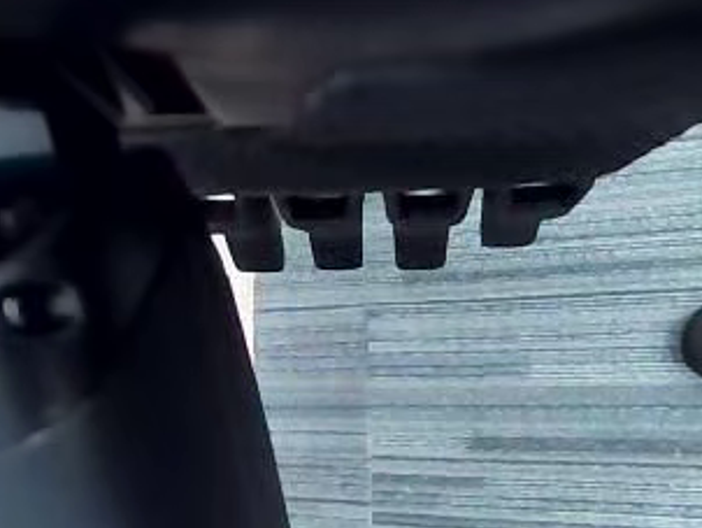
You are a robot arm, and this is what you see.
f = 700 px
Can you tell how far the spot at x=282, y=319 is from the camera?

Its depth is about 660 mm.

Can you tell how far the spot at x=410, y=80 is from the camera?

Its depth is about 57 mm.

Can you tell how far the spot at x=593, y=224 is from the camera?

Its depth is about 586 mm.

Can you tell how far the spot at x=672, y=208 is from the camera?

Its depth is about 569 mm.

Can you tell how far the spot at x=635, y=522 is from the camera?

Its depth is about 541 mm.

